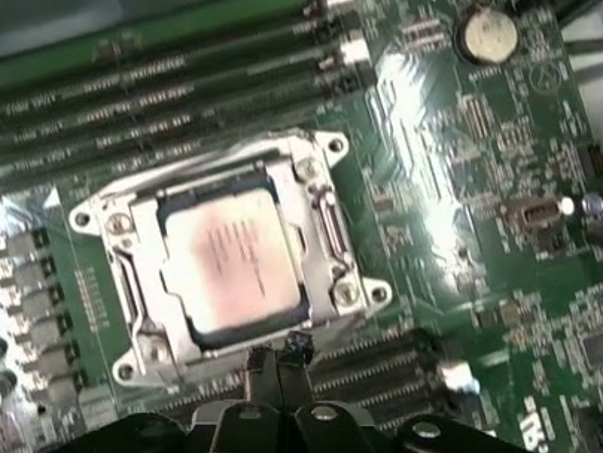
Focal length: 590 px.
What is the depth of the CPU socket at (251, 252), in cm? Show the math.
Physical size ≈ 8.3 cm
Edges: (118, 290), (345, 227)
Size in the image = √((345 - 118)² + (290 - 227)²) = 236 px
Distance from the camera = focal length × physical size / size in the image = 590 × 8.3 / 236 = 20.8 cm
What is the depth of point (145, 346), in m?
0.205
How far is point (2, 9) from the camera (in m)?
0.177
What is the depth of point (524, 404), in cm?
21.7
